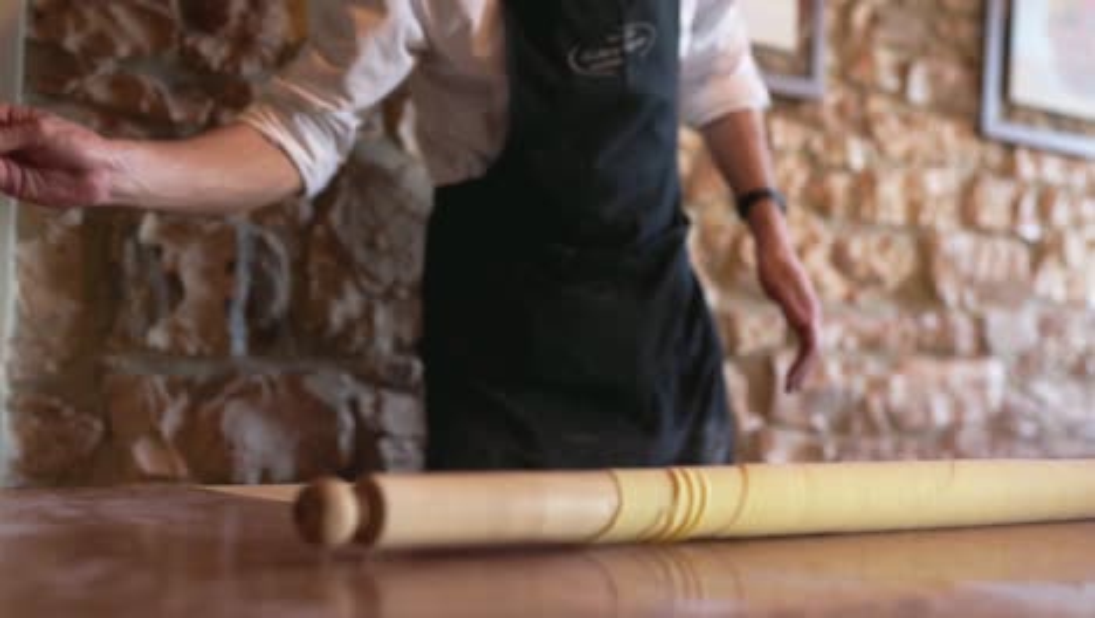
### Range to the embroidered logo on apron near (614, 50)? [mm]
1700 mm

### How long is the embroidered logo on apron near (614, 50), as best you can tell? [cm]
9.0 cm

